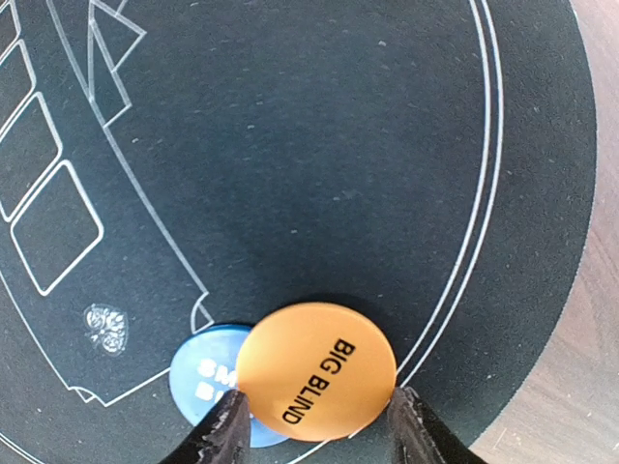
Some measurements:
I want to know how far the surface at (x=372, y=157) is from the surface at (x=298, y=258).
The Euclidean distance from the surface at (x=372, y=157) to the surface at (x=298, y=258) measures 4 centimetres.

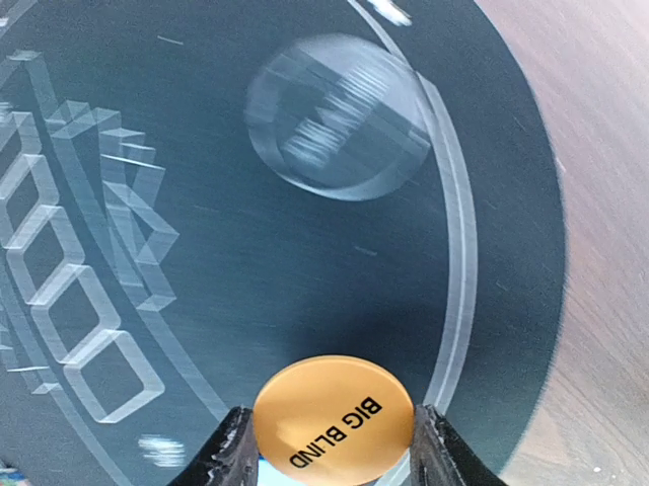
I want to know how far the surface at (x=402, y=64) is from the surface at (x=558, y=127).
The Euclidean distance from the surface at (x=402, y=64) to the surface at (x=558, y=127) measures 8 centimetres.

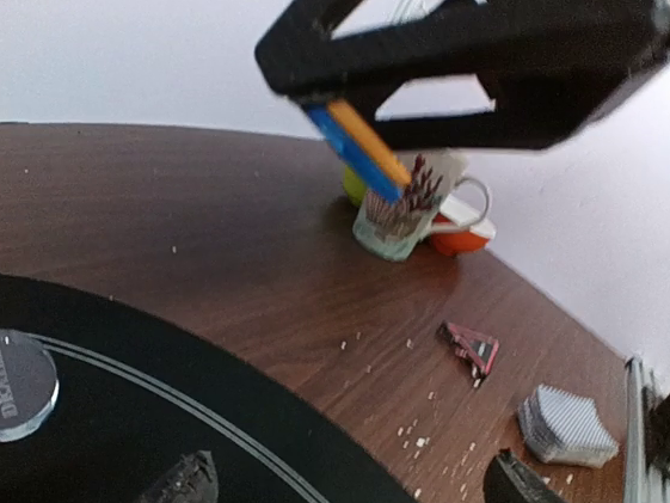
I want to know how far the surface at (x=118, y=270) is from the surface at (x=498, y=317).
The Euclidean distance from the surface at (x=118, y=270) to the surface at (x=498, y=317) measures 40 centimetres.

